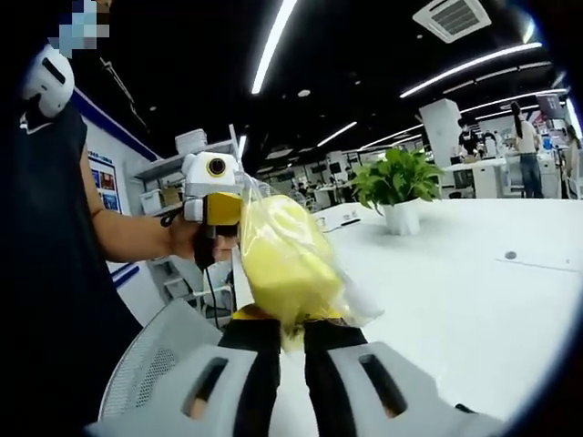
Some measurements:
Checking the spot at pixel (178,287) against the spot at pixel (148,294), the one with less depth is the spot at pixel (148,294).
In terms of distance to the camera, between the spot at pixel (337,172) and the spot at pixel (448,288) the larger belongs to the spot at pixel (337,172).
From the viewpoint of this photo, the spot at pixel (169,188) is 1.95 m away.
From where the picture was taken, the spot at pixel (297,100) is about 3.54 m away.
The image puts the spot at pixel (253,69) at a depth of 2.24 m.
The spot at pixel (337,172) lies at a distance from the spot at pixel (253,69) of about 3.91 m.
